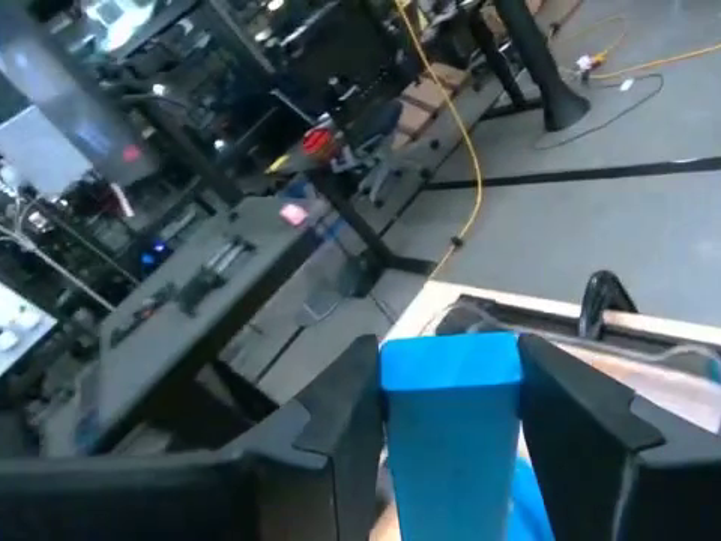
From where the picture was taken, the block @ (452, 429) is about 9.5 centimetres away.
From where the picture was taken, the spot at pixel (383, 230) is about 320.9 centimetres away.
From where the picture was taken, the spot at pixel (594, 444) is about 6.6 centimetres away.
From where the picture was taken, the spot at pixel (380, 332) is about 240.3 centimetres away.
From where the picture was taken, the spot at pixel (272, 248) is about 84.0 centimetres away.
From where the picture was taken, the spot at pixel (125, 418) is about 74.4 centimetres away.
